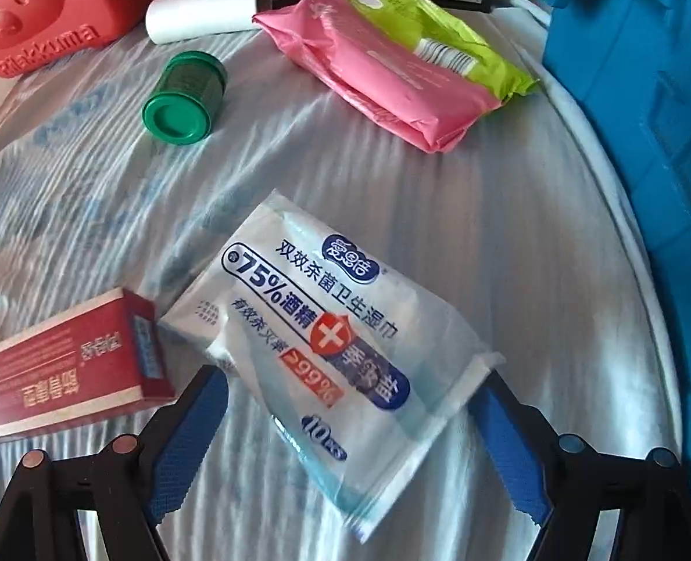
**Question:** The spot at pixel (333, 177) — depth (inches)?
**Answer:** 6.2 in

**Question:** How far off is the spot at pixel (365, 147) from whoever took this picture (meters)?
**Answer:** 0.165 m

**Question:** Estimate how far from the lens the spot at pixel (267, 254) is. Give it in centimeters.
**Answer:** 12.0 cm

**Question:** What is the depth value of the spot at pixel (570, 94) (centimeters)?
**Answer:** 16.3 cm

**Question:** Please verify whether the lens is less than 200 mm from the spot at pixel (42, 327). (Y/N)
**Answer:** Y

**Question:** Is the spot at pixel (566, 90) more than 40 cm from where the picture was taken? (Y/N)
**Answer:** N

